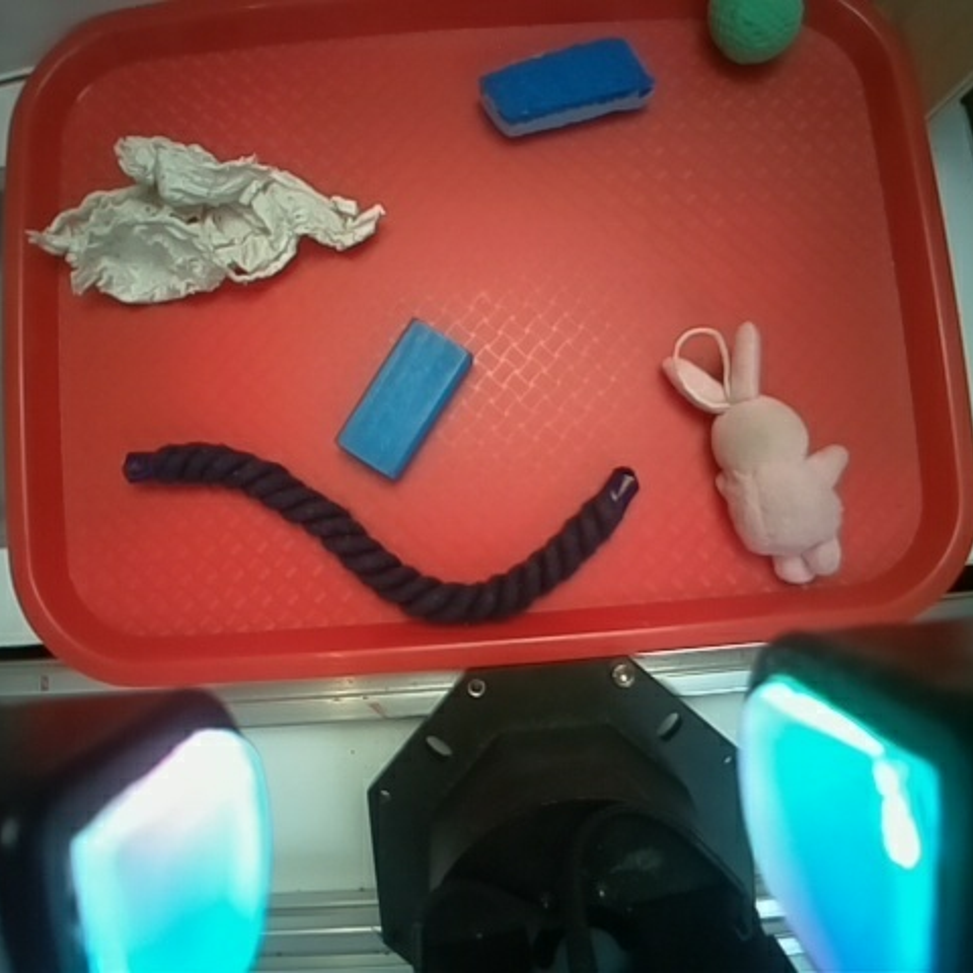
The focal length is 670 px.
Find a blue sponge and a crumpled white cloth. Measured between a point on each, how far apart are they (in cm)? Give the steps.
Blue sponge: pixel (566, 84), depth ≈ 27.8 cm
Crumpled white cloth: pixel (199, 215), depth ≈ 28.0 cm
Gap in the image plane ≈ 16.7 cm
Depth gap = 28.0 - 27.8 = 0.2 cm
Straight-line distance = √(gap in the image plane² + depth gap²) = √(16.7² + 0.2²) = 16.7 cm
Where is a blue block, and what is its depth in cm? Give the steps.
Location: (404, 398)
Edge pixels: (365, 462), (445, 336)
Apparent size = √((445 - 365)² + (462 - 336)²) = 149 px
True size ≈ 6.2 cm
Depth = focal length · true size / apparent size = 670 · 6.2 / 149 = 27.9 cm
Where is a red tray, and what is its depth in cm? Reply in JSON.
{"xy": [499, 517], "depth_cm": 28.4}
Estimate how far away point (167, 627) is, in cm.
27.9
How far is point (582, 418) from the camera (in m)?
0.288
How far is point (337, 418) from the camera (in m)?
0.285
